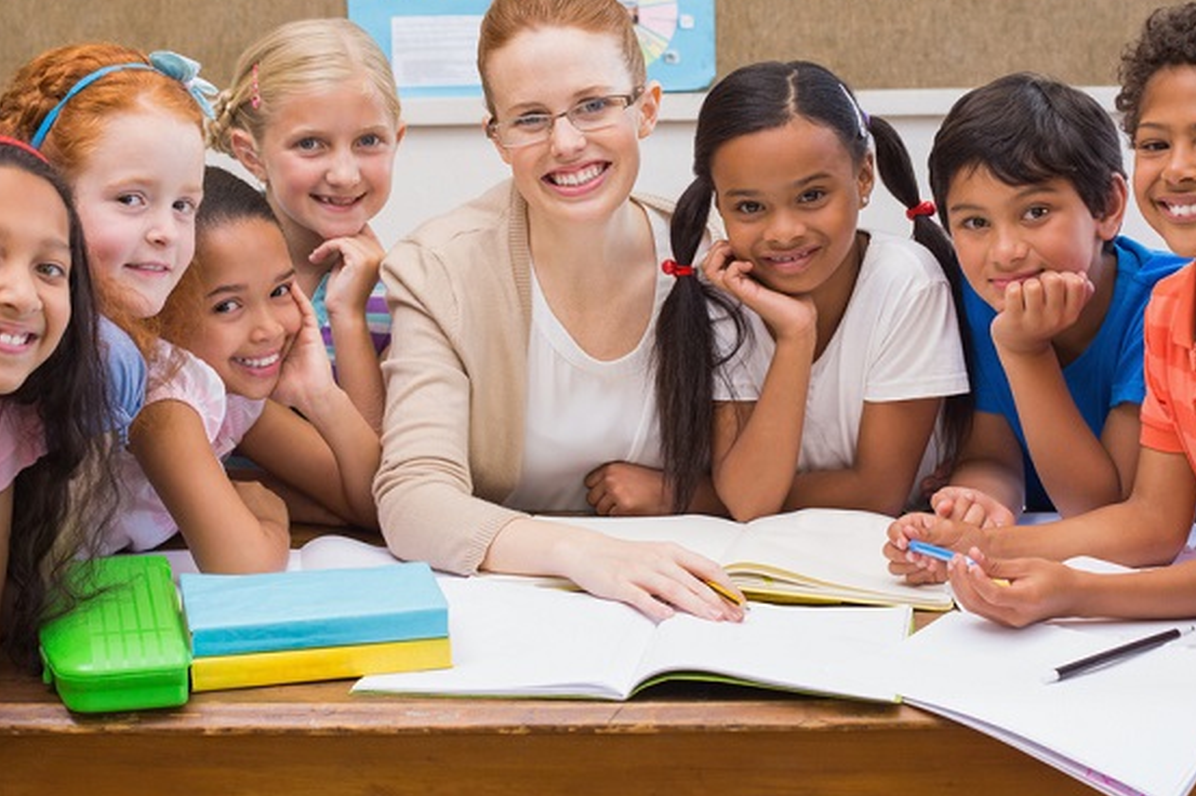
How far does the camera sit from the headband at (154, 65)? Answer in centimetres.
242.8 centimetres or so.
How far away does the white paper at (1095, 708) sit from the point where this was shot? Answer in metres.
1.888 metres or so.
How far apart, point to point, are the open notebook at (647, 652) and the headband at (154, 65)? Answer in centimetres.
Approximately 78.8 centimetres.
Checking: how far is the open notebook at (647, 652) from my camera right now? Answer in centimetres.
It's 198.6 centimetres away.
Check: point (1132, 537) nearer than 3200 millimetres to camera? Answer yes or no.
yes
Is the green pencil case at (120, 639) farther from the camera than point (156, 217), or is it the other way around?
That's point (156, 217).
